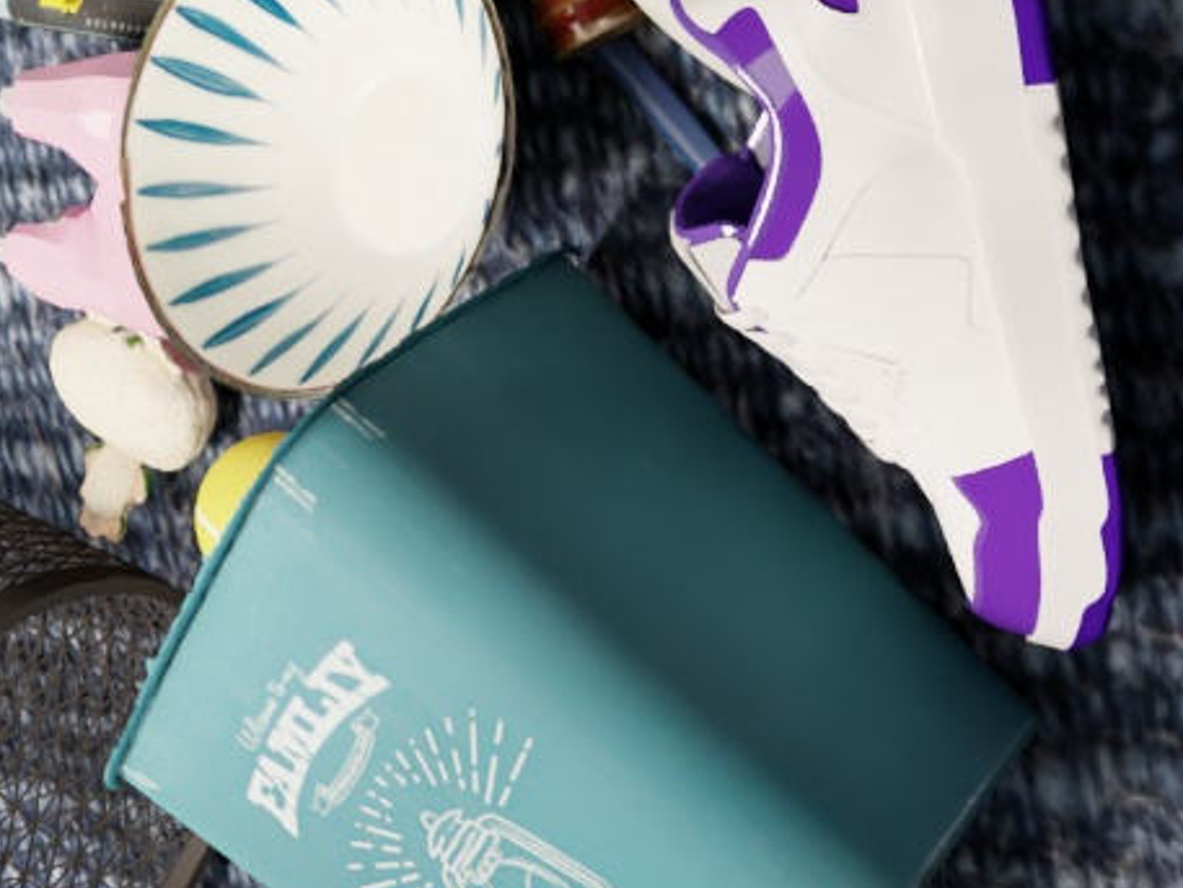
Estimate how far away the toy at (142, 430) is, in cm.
97.8
